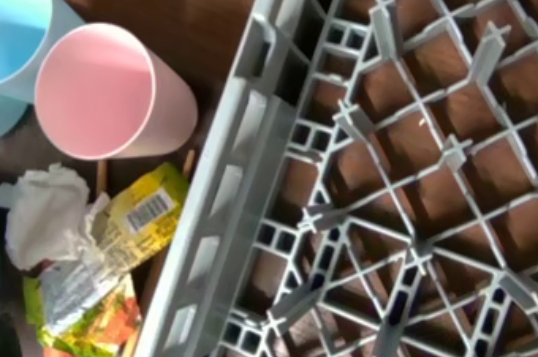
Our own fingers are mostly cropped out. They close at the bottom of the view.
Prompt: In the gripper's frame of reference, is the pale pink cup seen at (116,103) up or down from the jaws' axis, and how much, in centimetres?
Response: 2.8 cm down.

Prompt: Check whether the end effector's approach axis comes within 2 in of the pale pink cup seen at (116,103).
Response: No.

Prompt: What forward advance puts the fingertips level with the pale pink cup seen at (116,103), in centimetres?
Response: 24.1 cm.

